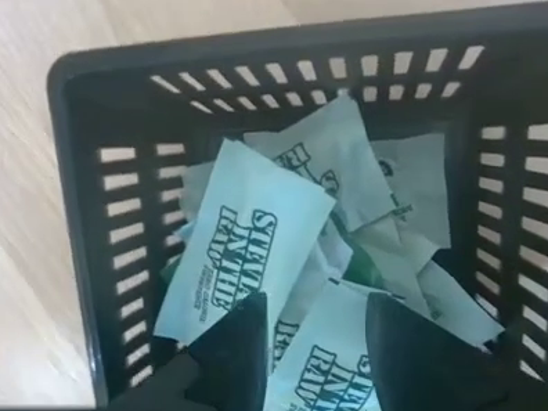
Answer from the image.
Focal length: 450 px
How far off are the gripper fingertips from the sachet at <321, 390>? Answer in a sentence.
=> The gap between the jaw tips and the sachet at <321, 390> is about 2.4 centimetres.
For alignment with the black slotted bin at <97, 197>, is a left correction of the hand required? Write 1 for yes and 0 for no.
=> 1
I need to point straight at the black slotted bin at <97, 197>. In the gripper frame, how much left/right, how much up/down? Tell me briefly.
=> Move 5.4 centimetres to the left and 2.6 centimetres up.
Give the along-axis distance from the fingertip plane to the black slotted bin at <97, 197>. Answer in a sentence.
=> Along where the gripper points, the separation between its tips and the black slotted bin at <97, 197> is 1.1 centimetres.
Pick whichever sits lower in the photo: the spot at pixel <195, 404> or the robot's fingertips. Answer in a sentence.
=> The spot at pixel <195, 404> is lower in the photo.
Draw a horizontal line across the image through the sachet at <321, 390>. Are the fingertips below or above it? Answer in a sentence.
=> In the image, the fingertips are above the sachet at <321, 390>.
